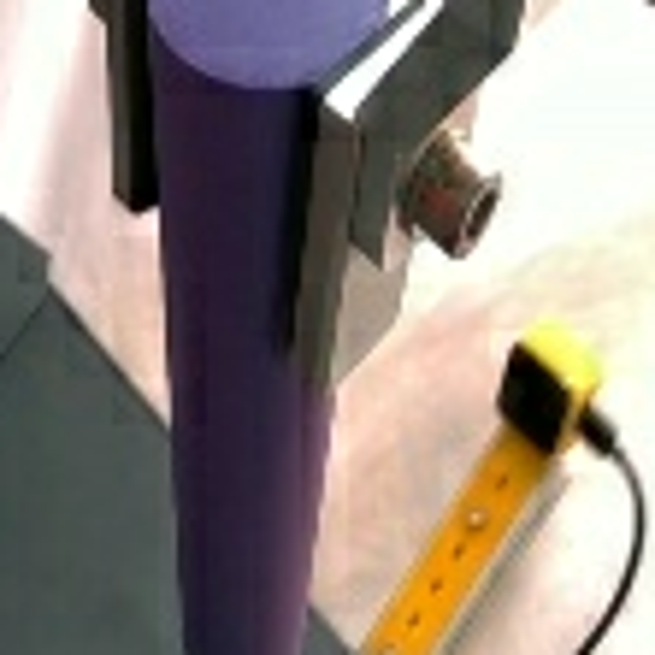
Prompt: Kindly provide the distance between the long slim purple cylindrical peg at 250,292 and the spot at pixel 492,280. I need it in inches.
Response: 19.5 inches

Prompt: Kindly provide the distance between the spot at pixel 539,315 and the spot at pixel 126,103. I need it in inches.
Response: 19.5 inches

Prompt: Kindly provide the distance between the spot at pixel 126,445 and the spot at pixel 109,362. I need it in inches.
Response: 2.6 inches

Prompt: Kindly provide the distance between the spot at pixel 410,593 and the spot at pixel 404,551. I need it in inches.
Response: 2.0 inches

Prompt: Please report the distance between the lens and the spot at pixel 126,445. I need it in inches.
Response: 22.2 inches

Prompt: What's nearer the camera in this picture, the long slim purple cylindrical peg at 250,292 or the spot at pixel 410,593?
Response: The long slim purple cylindrical peg at 250,292

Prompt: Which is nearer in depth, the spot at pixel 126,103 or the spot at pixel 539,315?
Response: The spot at pixel 126,103

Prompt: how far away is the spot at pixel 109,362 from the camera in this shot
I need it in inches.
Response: 24.1 inches

